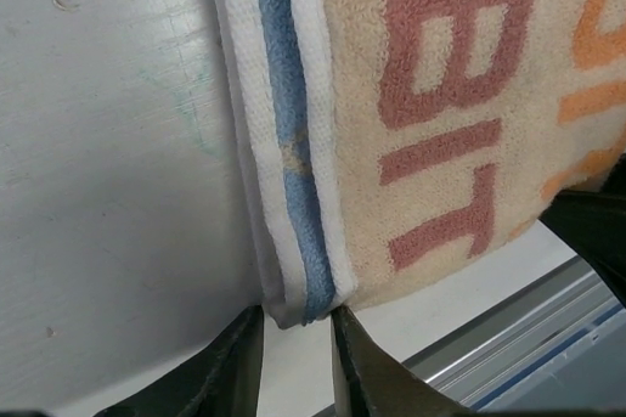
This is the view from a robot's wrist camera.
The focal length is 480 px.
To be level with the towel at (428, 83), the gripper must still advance nineteen millimetres.
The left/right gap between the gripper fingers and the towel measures thirty-three millimetres to the right.
